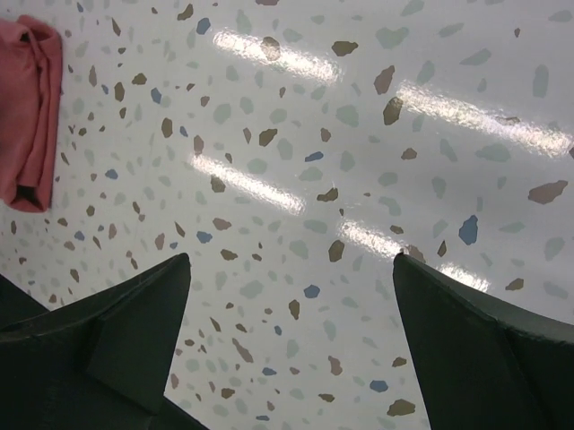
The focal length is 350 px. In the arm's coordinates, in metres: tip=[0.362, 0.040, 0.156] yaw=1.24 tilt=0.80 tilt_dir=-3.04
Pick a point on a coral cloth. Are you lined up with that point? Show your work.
Coral cloth: at (30, 45)
Where the gripper would land if it went straight down: (365, 214)
Error right in the image ≈ -0.368 m
Error up in the image ≈ 0.167 m
Image right, in the arm's axes = (cos(yaw), sin(yaw)) = (cos(1.24), sin(1.24)) = (0.325, 0.946)
Image up, in the arm's axes = (-sin(yaw), cos(yaw)) = (-0.946, 0.325)
Move = error right × image right + error up × image up = -0.368 × (0.325, 0.946) + 0.167 × (-0.946, 0.325) = (-0.278, -0.294) m
New position = tip + move = (0.362, 0.040) + (-0.278, -0.294) = (0.084, -0.254) m
Distance to move = √((-0.278)² + (-0.294)²) = 0.405 m
Lined up (within 0.02 m)? 0.405 ≥ 0.02, so no
